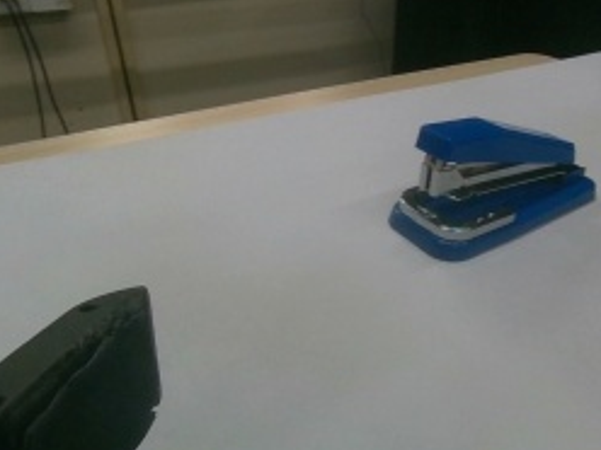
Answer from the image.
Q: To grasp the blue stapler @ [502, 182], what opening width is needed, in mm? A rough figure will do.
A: 69 mm.
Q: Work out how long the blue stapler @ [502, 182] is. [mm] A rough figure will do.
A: 107 mm.
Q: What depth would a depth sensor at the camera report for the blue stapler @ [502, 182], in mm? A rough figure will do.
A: 294 mm.
